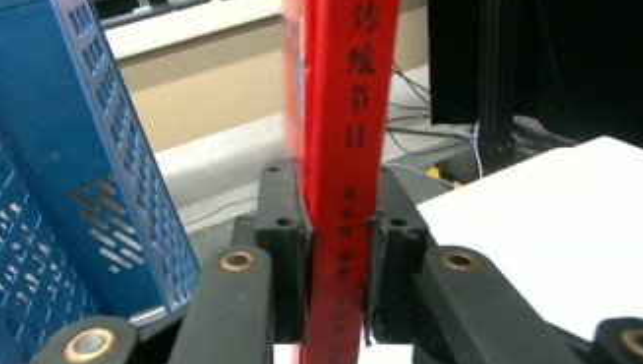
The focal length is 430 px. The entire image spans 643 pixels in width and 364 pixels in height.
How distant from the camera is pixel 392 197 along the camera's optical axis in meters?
0.09

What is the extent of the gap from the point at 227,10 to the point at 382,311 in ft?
4.67

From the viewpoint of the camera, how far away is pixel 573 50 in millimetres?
1221

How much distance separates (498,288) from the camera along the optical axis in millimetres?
68

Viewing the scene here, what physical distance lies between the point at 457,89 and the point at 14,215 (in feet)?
4.80

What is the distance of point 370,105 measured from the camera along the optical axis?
6.9 centimetres

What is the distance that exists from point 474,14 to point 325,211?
1428 mm

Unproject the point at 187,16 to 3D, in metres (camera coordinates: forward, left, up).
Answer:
(1.353, 0.442, 0.546)

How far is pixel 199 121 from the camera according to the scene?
147.6 cm

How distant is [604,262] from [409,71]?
1579 millimetres

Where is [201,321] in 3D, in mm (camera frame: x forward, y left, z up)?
(58, 16, -19)

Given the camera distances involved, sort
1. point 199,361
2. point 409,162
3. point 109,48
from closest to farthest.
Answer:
point 199,361, point 109,48, point 409,162

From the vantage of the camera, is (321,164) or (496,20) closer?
(321,164)

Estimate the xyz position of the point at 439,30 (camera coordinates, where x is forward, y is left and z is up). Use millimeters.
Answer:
(1370, -373, 484)

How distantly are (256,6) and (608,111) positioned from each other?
1.08 meters

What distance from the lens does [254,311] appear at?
0.06 meters

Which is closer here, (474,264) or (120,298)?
(474,264)

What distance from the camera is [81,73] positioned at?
0.18 meters

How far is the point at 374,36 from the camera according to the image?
0.06 metres

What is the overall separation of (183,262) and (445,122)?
146.3 cm

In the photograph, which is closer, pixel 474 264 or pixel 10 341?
pixel 474 264

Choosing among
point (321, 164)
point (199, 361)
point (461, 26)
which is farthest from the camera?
point (461, 26)

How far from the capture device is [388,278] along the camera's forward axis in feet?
0.27
